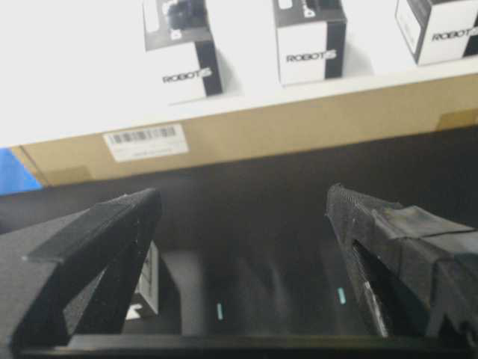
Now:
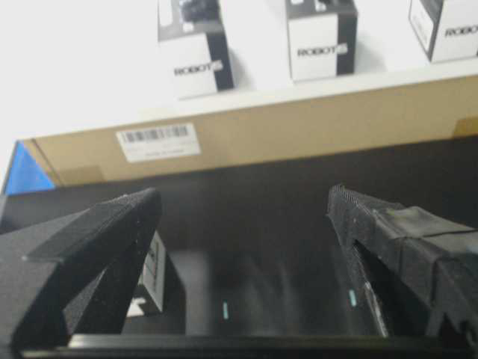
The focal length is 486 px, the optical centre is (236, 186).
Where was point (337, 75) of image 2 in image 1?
[326, 78]
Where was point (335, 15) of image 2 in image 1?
[324, 23]
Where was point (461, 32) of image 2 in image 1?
[448, 36]
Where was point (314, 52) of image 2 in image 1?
[302, 58]
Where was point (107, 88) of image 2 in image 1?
[93, 92]
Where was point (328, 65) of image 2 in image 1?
[316, 69]
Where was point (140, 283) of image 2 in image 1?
[136, 292]
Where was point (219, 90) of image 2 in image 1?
[207, 96]
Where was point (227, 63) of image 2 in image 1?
[215, 70]
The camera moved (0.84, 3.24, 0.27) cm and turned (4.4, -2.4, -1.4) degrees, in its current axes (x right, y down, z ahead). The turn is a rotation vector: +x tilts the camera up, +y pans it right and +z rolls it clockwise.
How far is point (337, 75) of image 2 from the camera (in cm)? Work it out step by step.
In image 1: (326, 78)
Lens distortion: small
Corrected for the turn = (326, 78) rotated by (-4.4, 2.4, 1.4) degrees = (348, 118)
Parallax in y = 118 - 75 = 43 px
Pixels from centre = 118 - 186 = -68 px
Depth = (focal length × move down - pixels from centre × move ahead) / parallax = (486 × 3.24 - (-68) × 0.27) / 43 = (1574.64 - (-18.36)) / 43 = 1593 / 43 = 37.0 cm
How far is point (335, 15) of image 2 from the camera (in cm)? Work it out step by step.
In image 1: (324, 23)
Lens distortion: small
Corrected for the turn = (324, 23) rotated by (-4.4, 2.4, 1.4) degrees = (346, 65)
Parallax in y = 65 - 15 = 50 px
Pixels from centre = 65 - 186 = -121 px
Depth = (focal length × move down - pixels from centre × move ahead) / parallax = (486 × 3.24 - (-121) × 0.27) / 50 = (1574.64 - (-32.67)) / 50 = 1607.31 / 50 = 32.1 cm
